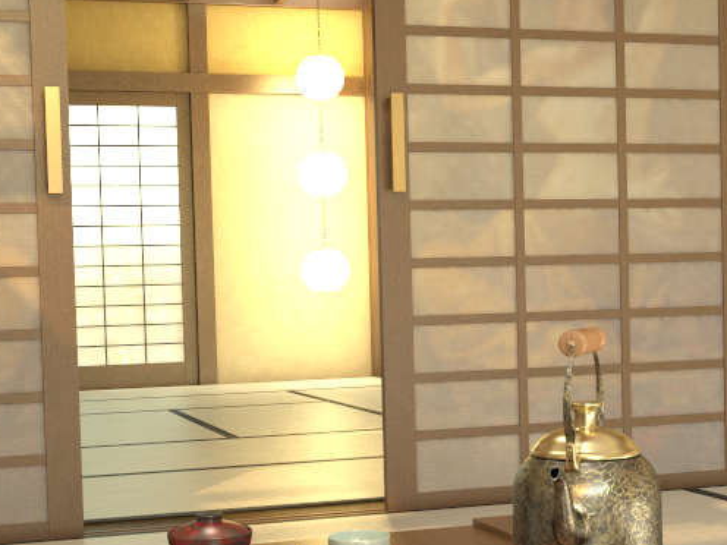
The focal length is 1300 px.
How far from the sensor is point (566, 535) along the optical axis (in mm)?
1404

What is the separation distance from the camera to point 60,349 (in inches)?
146

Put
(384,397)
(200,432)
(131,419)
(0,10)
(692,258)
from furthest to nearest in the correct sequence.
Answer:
1. (131,419)
2. (200,432)
3. (692,258)
4. (384,397)
5. (0,10)

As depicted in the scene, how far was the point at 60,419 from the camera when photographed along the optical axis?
12.1 feet

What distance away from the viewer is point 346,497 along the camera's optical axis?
4.29 m

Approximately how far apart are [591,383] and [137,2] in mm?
6535

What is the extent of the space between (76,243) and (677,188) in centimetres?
617

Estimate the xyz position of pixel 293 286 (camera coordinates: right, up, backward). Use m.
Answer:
(-0.55, -0.11, -10.18)

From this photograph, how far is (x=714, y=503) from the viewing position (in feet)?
13.1

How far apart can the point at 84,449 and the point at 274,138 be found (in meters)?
4.73

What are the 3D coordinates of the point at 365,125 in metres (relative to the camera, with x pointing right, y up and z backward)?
(0.01, 1.16, -10.38)

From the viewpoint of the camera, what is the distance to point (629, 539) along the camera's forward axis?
144cm

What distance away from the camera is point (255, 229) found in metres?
10.1

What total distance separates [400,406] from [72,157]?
621 cm

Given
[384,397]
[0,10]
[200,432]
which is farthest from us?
[200,432]

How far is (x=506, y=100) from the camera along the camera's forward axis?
4.18 metres

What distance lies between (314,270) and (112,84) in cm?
205

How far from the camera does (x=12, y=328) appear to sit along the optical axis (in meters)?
3.67

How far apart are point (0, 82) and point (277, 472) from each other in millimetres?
1929

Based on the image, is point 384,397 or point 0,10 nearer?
point 0,10

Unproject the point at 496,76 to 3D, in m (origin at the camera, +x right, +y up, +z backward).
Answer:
(0.42, 0.62, -4.17)

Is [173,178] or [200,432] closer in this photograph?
[200,432]

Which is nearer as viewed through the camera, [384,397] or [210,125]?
[384,397]
